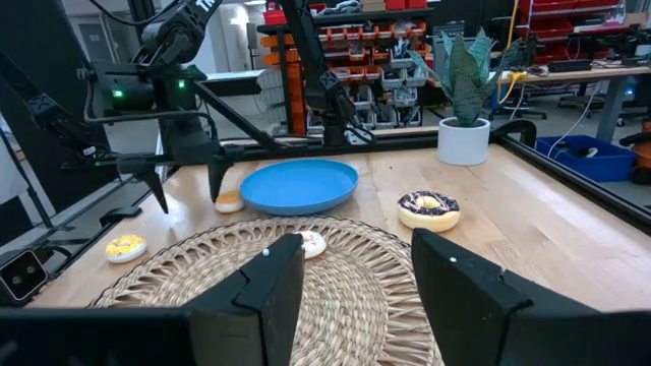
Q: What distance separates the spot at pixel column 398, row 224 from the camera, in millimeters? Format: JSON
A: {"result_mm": 454}
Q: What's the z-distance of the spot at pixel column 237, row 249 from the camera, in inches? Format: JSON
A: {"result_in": 16.2}
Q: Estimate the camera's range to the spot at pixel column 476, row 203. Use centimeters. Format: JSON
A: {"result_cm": 49.6}
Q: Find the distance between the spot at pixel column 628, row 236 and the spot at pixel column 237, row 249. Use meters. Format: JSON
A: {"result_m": 0.471}
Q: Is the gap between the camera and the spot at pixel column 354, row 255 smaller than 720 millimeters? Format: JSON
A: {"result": true}
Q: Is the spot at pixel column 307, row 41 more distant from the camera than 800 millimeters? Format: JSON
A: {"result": false}
